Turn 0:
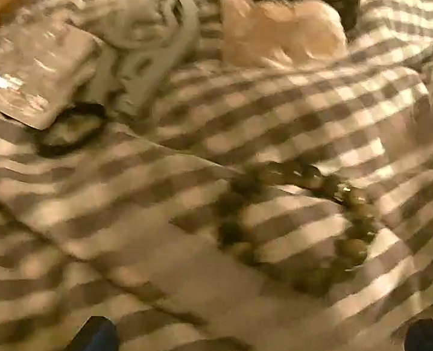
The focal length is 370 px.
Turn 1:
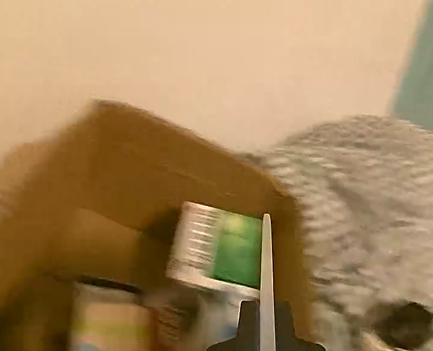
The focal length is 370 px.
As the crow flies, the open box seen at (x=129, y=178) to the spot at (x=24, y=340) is 0.193 metres.
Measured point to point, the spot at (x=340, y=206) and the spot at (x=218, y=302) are 0.263 metres apart.
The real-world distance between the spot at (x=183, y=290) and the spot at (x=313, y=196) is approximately 0.260 metres.
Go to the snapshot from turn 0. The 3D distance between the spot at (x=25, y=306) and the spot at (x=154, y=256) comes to 0.062 metres.
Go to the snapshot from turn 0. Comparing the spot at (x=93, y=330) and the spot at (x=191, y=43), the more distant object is the spot at (x=191, y=43).
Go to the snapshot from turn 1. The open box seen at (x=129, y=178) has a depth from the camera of 0.380 metres.
